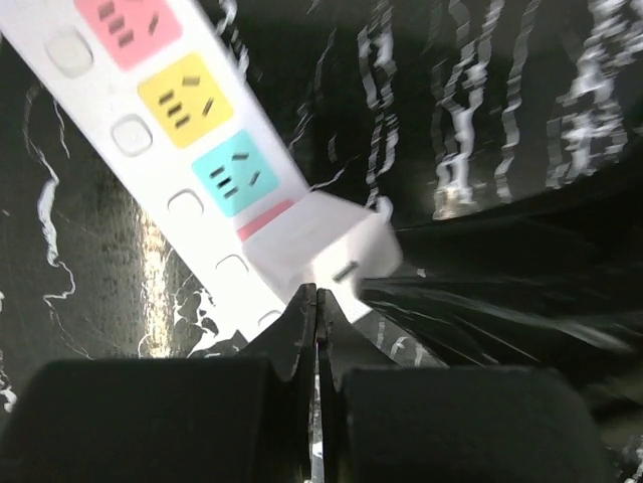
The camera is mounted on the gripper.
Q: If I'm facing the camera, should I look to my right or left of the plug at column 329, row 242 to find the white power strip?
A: Right.
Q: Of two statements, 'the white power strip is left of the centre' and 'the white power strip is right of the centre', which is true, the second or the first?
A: The first.
